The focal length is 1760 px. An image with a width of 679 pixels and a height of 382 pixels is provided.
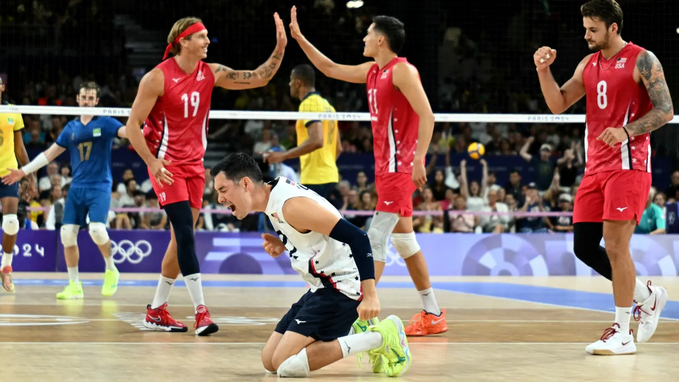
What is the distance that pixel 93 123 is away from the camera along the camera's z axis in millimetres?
19031

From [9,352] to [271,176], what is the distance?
23882mm

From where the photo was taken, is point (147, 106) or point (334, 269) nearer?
point (334, 269)

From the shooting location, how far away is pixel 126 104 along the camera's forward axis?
3844 centimetres

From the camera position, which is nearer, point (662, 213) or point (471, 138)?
point (662, 213)

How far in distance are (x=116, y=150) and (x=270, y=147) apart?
305cm

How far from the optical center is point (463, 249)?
29078 mm

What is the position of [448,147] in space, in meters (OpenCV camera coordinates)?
(2.33, -0.92, 37.56)

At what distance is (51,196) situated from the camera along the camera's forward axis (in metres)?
30.5

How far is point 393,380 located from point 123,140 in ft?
94.4

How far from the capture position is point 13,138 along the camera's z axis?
20.4m

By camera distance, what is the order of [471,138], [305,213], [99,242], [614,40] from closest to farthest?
[305,213] → [614,40] → [99,242] → [471,138]

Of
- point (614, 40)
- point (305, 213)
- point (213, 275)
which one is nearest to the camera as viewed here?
point (305, 213)

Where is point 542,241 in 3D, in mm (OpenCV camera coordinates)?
(3393, 850, 29422)

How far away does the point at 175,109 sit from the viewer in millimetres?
13242

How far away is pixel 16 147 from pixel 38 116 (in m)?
15.6

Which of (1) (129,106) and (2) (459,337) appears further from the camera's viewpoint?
(1) (129,106)

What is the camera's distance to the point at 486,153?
126ft

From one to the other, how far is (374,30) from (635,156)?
2593 millimetres

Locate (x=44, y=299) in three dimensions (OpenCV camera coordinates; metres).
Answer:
(-2.98, 1.10, 17.80)

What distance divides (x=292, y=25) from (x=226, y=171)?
5044mm

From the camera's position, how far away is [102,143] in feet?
62.8

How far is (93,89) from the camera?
18781 mm
